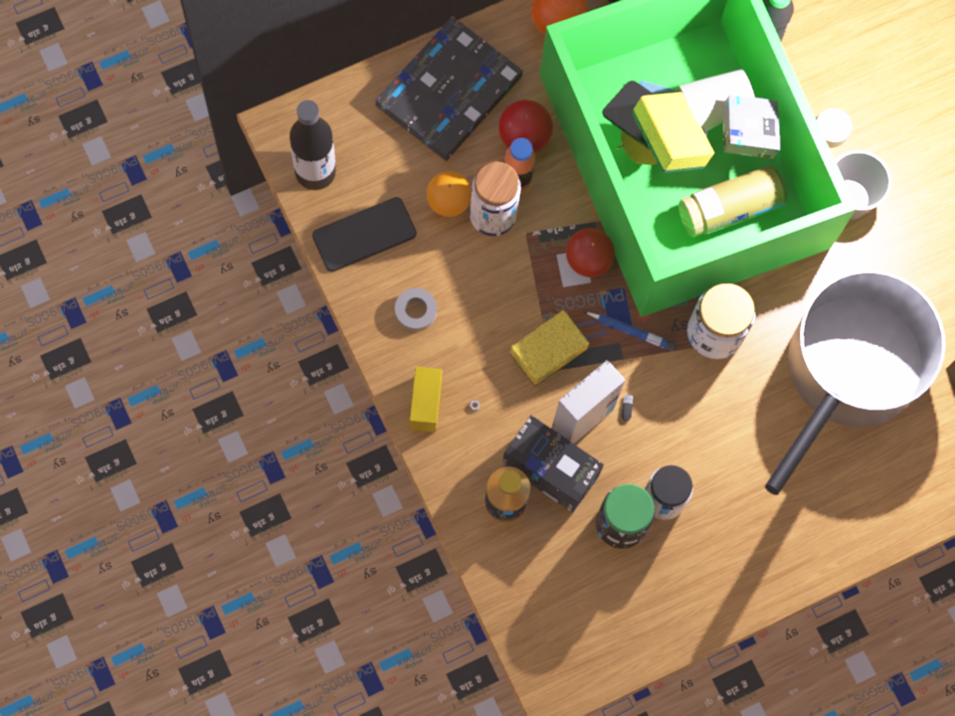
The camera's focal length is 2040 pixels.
Q: Looking at this photo, what's the depth of the marker at (x=633, y=330) in metres?
A: 2.91
Q: From the camera, how far is the box at (x=588, y=403) in metres?
A: 2.73
Q: Tell me how far it is between the spot at pixel (x=358, y=662) and the marker at (x=633, y=330). [metres]
A: 0.90
Q: Kindly provide the distance between the box at (x=588, y=403) and the jar at (x=625, y=516). [metres]
A: 0.16
